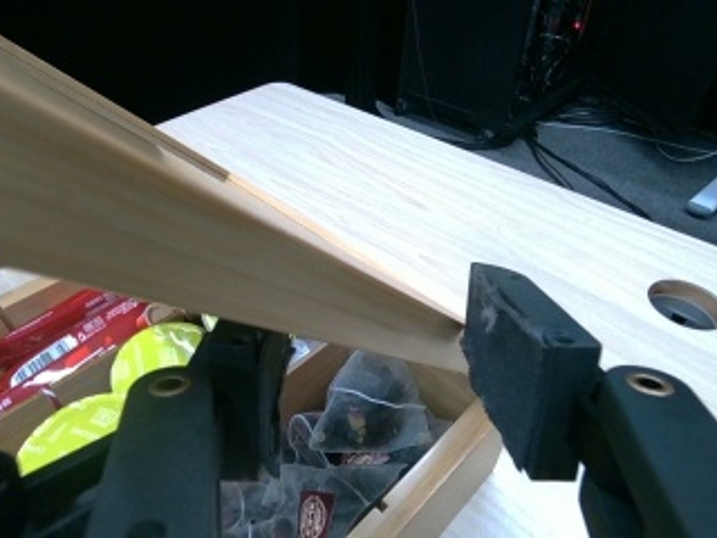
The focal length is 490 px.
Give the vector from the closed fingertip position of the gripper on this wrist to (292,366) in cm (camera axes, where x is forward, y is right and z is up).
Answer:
(10.8, -3.4, -3.8)

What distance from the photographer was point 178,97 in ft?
4.375

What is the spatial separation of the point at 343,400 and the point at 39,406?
0.137 metres

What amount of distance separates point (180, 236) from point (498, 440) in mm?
216

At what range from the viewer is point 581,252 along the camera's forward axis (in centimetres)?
40.2

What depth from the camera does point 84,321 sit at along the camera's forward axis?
250 millimetres

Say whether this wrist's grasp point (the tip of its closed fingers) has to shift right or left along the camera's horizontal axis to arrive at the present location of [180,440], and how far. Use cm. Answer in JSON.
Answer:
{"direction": "left", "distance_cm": 2.4}

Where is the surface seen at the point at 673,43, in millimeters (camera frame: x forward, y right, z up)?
(1522, 959, 688)

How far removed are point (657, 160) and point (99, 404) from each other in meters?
2.037

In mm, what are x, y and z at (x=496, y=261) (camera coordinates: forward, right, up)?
(393, 109, 6)

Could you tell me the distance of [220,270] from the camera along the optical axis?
5.9 centimetres

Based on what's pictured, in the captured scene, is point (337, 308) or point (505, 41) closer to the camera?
point (337, 308)

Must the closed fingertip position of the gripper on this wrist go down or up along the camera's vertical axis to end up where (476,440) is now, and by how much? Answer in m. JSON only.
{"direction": "down", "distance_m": 0.061}

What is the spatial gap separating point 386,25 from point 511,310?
5.655 ft

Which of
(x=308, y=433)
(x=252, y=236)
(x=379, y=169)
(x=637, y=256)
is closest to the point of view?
(x=252, y=236)

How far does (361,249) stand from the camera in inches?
15.63

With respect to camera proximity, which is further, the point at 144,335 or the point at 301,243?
the point at 144,335

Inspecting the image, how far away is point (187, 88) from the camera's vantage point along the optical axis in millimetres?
1343

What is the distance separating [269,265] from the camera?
0.064 metres

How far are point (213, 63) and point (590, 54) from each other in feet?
4.725

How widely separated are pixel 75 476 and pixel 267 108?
23.56 inches

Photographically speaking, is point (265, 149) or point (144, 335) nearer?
point (144, 335)

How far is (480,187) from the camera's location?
1.548 ft

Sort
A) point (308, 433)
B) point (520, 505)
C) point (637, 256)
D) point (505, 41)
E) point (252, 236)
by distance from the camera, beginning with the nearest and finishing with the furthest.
point (252, 236)
point (308, 433)
point (520, 505)
point (637, 256)
point (505, 41)

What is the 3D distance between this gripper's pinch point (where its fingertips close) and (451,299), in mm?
255

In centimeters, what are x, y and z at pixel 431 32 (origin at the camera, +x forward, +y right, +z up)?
(159.5, 23.6, 77.2)

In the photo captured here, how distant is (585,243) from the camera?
1.347ft
